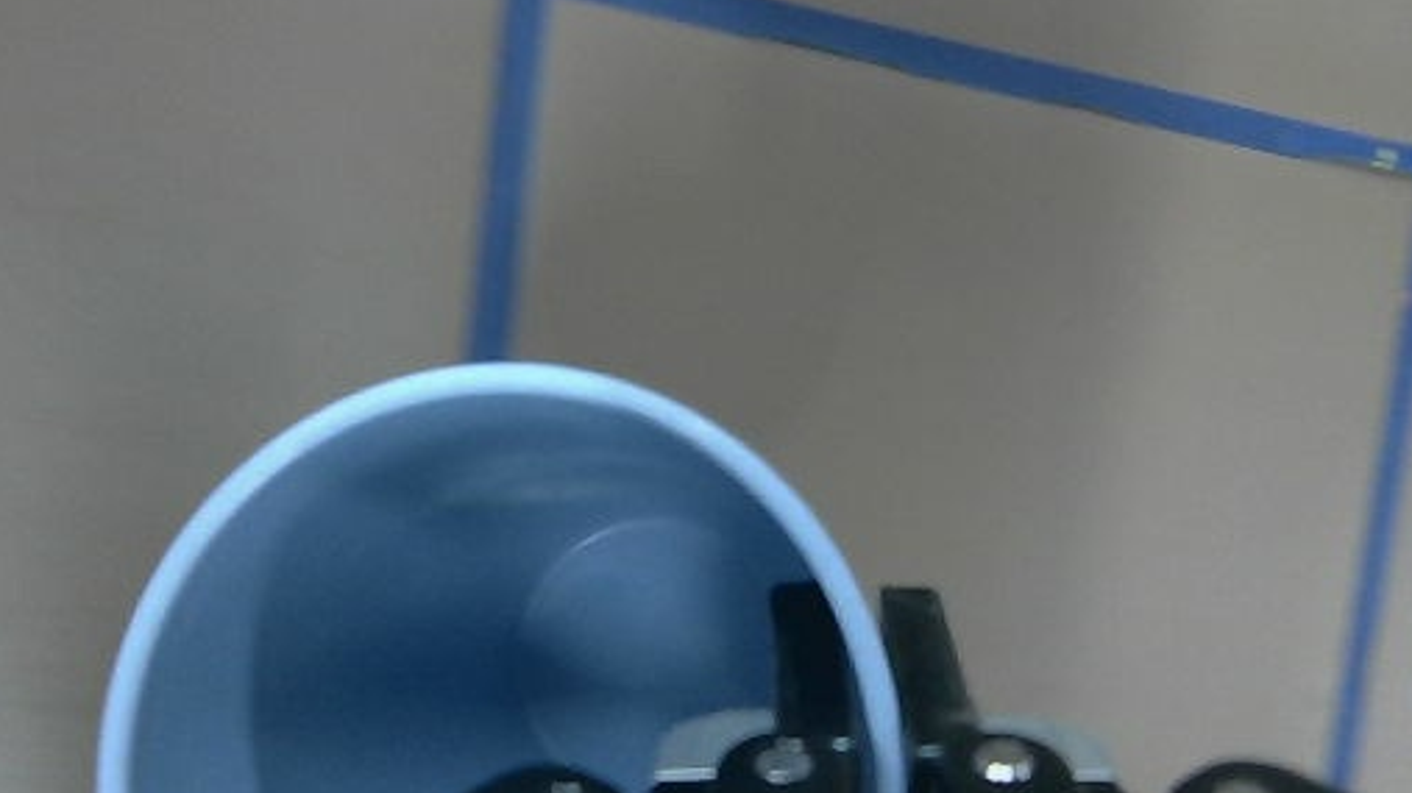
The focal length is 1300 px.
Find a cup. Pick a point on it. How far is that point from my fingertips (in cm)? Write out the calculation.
Where the fingertips would meet: pixel (860, 667), depth ≈ 15.9 cm
Cup: pixel (494, 566), depth ≈ 19.9 cm
Forward = object depth - fingertip depth = 19.9 - 15.9 = 4.0 cm
Right of the fingertips ≈ -5.3 cm
Down from the fingertips ≈ -0.6 cm
Distance = √(forward² + right² + down²) = √(4.0² + (-5.3)² + (-0.6)²) = 6.7 cm
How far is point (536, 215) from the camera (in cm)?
29.1
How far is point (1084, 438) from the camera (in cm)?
33.3
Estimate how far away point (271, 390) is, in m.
0.28
